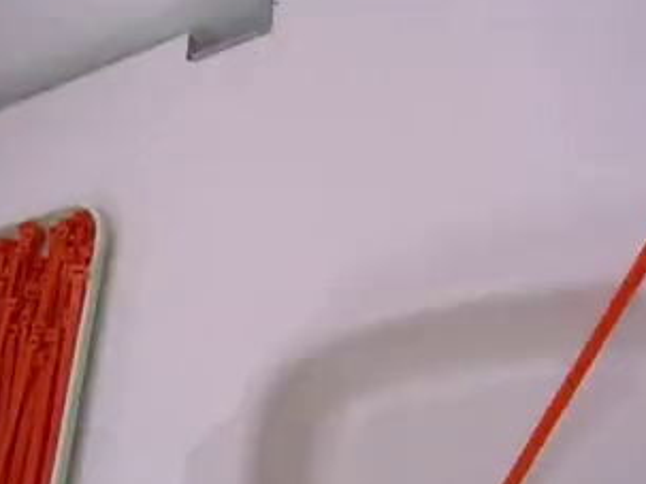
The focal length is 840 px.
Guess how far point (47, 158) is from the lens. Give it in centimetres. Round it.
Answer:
Roughly 57 centimetres from the viewpoint.
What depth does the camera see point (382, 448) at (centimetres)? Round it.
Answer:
That's 35 centimetres.
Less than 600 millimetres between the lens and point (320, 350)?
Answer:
yes
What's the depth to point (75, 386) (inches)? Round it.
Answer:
17 inches, roughly.
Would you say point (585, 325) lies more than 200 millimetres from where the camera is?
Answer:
yes
